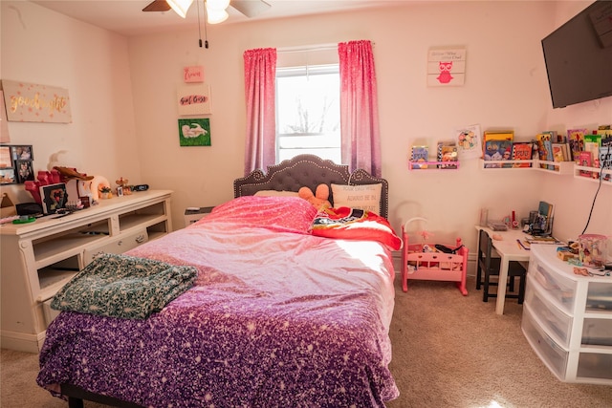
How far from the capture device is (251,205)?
3.17 m

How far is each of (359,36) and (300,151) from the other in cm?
126

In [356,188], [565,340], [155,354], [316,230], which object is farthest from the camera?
[356,188]

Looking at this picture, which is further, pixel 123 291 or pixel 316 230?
pixel 316 230

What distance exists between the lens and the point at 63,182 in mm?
2846

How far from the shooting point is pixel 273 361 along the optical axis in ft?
4.74

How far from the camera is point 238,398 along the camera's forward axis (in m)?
1.46

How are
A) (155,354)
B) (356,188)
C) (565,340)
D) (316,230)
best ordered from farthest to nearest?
(356,188), (316,230), (565,340), (155,354)

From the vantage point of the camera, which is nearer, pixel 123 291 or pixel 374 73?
pixel 123 291

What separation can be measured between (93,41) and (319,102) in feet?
7.68

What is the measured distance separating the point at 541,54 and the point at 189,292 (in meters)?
3.44

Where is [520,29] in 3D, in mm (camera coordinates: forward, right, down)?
(3076, 1893, -1543)

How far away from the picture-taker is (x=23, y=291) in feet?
7.80

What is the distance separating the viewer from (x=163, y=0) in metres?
2.13

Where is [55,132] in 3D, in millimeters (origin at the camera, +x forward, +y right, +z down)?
(3080, -2207, -633)

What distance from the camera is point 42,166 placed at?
2.96 m

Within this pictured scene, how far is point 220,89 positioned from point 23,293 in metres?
2.52

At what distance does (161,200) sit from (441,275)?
2.95 m

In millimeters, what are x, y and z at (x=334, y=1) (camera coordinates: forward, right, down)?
(3066, 248, -1782)

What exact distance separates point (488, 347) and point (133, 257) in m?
2.34

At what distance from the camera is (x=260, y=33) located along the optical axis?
141 inches

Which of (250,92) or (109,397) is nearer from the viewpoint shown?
(109,397)

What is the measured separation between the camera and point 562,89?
2.56 metres
